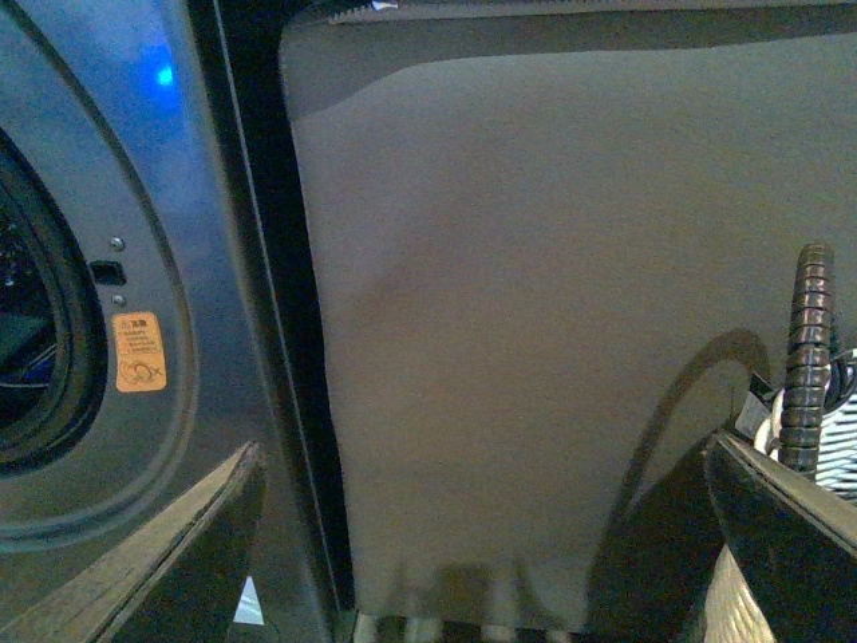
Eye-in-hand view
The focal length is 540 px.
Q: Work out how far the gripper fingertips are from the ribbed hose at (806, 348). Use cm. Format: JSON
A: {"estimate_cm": 15.9}
